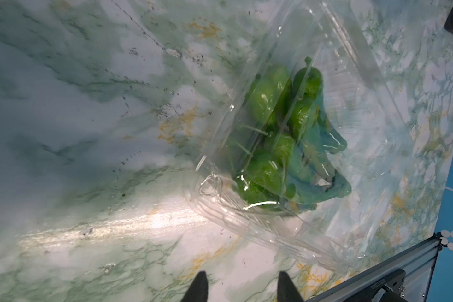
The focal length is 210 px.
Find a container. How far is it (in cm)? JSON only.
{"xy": [307, 155], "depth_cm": 17.6}
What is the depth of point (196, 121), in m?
0.154
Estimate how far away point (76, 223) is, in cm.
12.7
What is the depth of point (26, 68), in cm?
10.4
